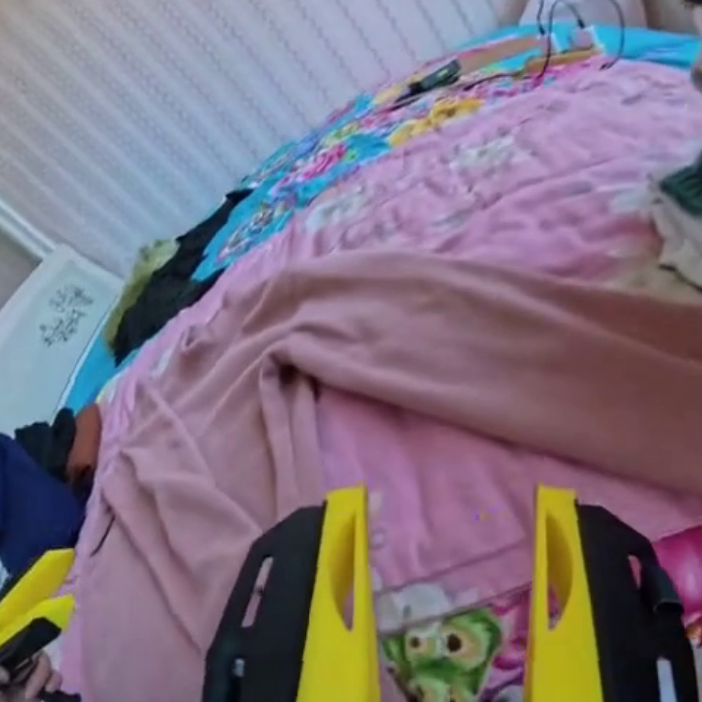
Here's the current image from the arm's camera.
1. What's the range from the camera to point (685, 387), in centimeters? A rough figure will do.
19
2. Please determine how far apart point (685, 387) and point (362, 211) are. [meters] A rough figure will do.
0.53
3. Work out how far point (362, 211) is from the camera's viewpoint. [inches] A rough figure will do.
25
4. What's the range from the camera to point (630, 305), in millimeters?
249
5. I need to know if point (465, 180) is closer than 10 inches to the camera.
No
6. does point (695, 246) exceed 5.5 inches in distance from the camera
Yes
